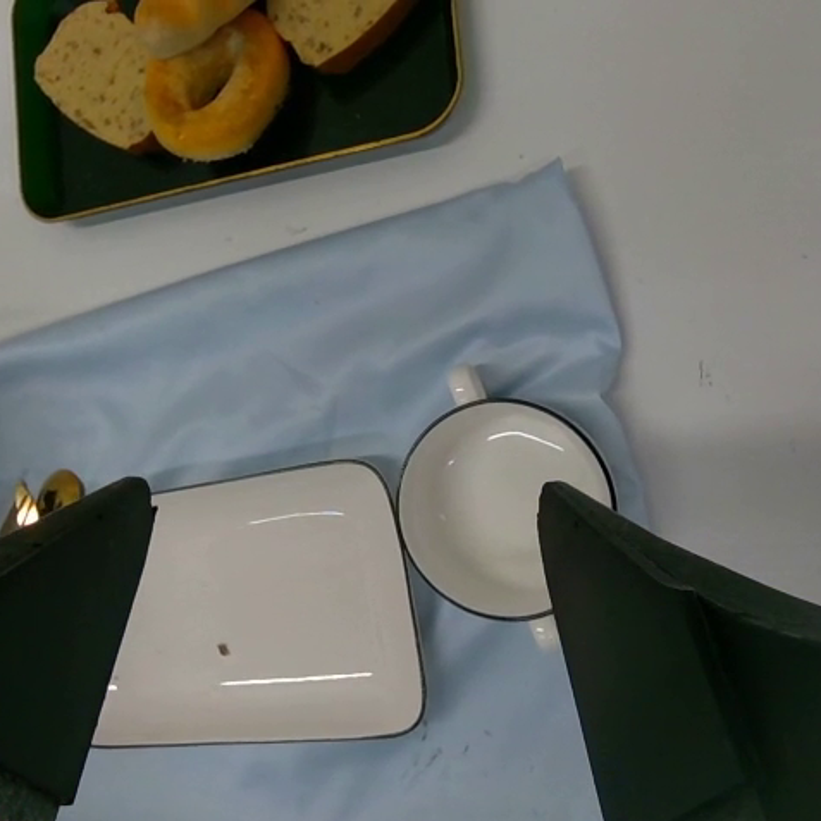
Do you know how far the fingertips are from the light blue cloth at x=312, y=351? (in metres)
0.265 m.

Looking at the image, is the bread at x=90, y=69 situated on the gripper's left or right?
Left.

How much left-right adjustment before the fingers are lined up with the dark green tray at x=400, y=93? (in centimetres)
2.2 cm to the right.

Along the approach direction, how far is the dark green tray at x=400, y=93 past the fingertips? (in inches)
12.5 in.

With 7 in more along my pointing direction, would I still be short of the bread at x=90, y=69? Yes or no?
Yes.

